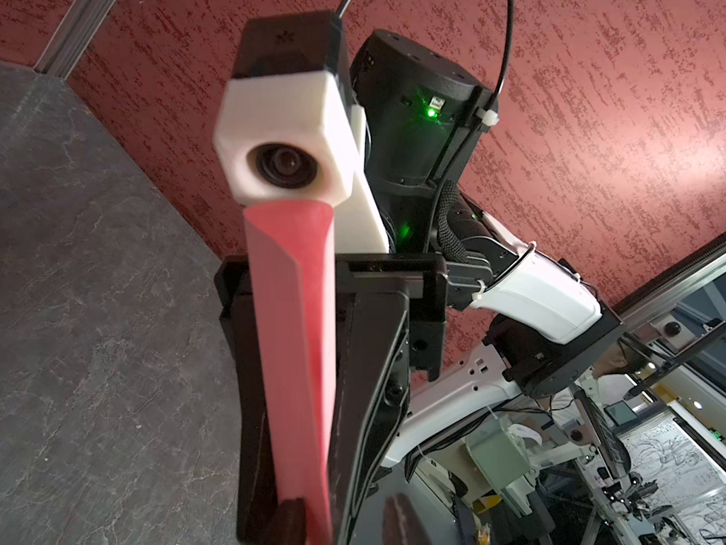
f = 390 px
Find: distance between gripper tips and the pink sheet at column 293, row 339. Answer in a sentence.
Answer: Distance from the claw tips to the pink sheet at column 293, row 339 is estimated at 0.042 metres.
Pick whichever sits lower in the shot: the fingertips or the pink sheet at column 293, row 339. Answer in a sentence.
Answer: The fingertips are lower in the shot.
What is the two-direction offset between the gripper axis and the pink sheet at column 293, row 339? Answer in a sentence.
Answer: The alignment correction needed for the pink sheet at column 293, row 339 in the gripper's own frame is 0.013 metres left and 0.037 metres up.
